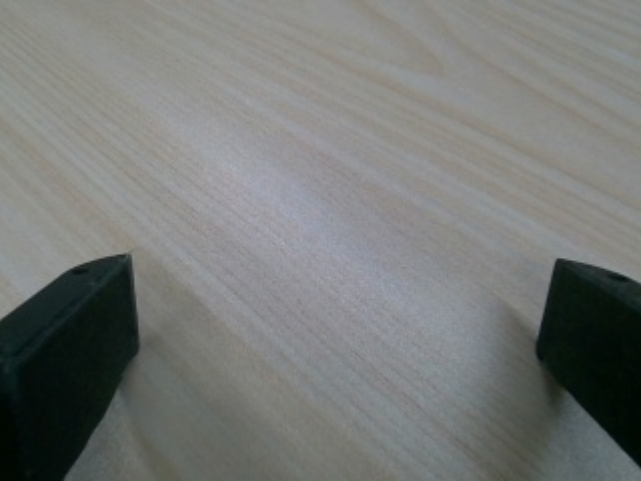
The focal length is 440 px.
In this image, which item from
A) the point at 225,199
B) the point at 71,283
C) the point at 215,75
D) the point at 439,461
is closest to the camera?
the point at 71,283

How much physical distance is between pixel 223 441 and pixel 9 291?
64 millimetres

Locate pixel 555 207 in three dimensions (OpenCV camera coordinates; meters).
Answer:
(0.063, -0.009, 0.120)

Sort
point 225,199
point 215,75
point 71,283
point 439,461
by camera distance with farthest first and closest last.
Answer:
point 215,75
point 225,199
point 439,461
point 71,283

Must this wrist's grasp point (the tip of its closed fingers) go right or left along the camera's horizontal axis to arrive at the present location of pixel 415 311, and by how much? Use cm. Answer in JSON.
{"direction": "right", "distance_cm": 2.1}

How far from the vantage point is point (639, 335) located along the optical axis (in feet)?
0.217

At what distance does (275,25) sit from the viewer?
150 mm

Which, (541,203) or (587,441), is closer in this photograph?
(587,441)

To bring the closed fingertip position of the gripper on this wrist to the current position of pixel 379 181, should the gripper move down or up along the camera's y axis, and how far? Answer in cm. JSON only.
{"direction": "up", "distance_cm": 2.3}

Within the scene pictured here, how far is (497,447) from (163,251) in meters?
0.088

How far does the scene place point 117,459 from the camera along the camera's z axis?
86mm

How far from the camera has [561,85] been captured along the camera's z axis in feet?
0.467

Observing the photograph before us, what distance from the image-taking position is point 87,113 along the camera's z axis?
12.8cm

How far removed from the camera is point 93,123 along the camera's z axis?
12.6cm

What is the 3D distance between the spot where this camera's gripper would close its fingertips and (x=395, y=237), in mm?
19

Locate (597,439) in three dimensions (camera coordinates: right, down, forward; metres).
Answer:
(0.057, 0.041, 0.093)

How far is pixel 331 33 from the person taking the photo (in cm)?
15.0

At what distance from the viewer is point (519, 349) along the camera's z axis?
4.00 inches

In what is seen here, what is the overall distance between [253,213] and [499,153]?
7.3 centimetres

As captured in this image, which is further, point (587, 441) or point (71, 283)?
point (587, 441)

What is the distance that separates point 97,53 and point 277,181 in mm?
81

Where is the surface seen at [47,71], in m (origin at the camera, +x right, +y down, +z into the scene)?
(-0.089, -0.055, 0.136)

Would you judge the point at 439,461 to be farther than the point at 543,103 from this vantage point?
No

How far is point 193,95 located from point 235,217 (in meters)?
0.047

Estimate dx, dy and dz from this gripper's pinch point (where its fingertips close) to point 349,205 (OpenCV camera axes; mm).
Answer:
(6, -16, 4)

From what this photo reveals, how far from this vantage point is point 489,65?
0.477 feet

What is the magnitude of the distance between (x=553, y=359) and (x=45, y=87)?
159 millimetres
